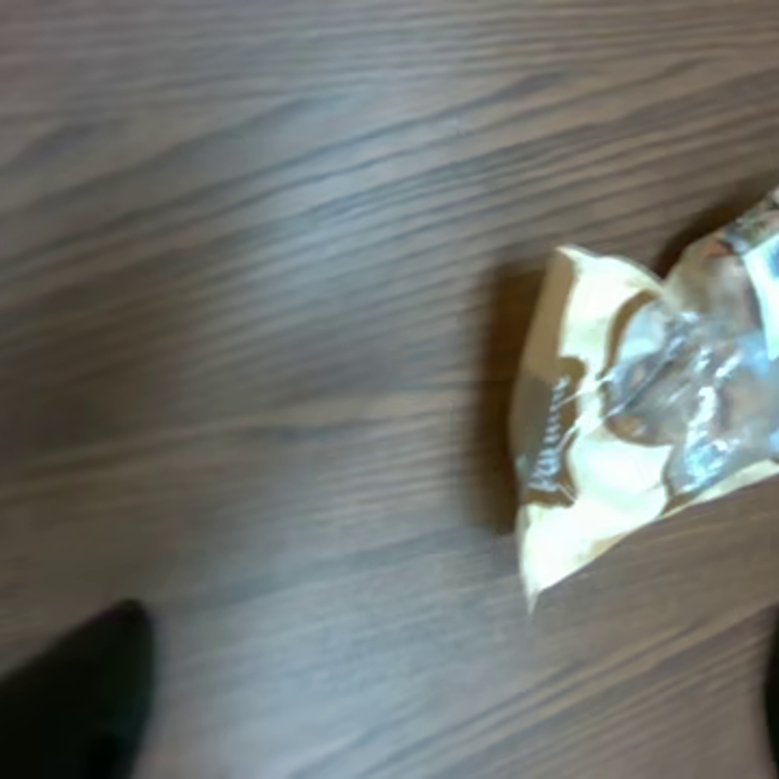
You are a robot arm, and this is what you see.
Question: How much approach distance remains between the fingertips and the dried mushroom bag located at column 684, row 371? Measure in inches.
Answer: 8.1in along the approach axis.

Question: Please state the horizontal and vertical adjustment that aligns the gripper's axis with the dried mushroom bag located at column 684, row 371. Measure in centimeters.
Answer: It's 9.7cm to the right and 5.3cm down.

